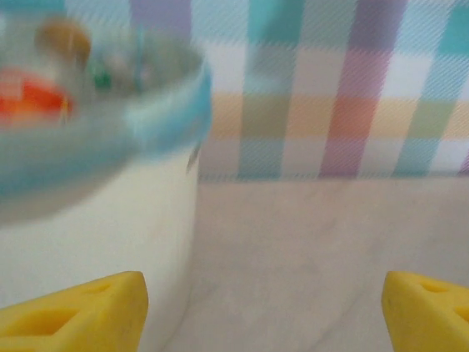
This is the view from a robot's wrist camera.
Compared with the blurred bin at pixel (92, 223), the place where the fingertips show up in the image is lower.
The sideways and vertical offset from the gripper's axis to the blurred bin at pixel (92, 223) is 103 mm left and 46 mm down.
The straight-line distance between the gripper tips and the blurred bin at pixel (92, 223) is 146 mm.
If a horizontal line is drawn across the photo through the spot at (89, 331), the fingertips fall above it.
